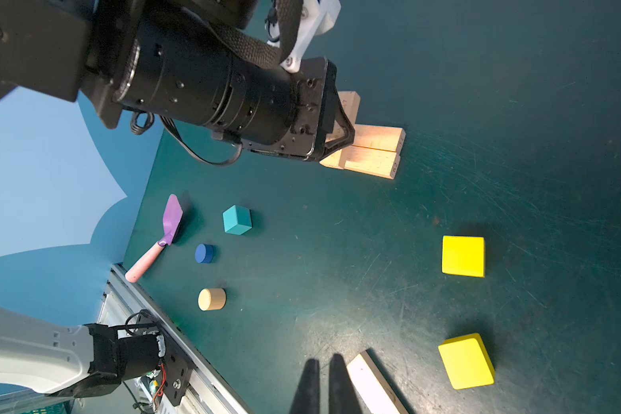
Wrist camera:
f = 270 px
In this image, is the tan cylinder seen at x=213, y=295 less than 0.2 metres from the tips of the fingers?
nope

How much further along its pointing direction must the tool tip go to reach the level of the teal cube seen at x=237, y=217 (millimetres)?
The forward offset of the teal cube seen at x=237, y=217 from the gripper's fingertips along the approach axis is 294 millimetres.

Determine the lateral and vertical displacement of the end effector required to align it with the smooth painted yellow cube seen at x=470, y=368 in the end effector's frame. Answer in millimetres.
In the tool frame, pointing the fingers straight at the smooth painted yellow cube seen at x=470, y=368 calls for a shift of 118 millimetres to the right and 99 millimetres down.

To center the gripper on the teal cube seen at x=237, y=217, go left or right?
Compared with the jaws, the teal cube seen at x=237, y=217 is off to the left.

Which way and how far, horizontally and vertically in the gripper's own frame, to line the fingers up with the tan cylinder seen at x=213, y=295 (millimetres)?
In the gripper's frame, pointing the fingers straight at the tan cylinder seen at x=213, y=295 calls for a shift of 152 millimetres to the left and 188 millimetres down.

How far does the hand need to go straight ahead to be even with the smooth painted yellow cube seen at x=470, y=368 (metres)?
Along the gripper's pointing direction, the smooth painted yellow cube seen at x=470, y=368 lies ahead of the fingertips by 0.072 metres.

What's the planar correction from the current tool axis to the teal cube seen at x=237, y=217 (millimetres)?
In the gripper frame, pointing the fingers straight at the teal cube seen at x=237, y=217 calls for a shift of 113 millimetres to the left and 87 millimetres down.

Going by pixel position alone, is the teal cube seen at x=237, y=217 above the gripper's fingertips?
Yep.

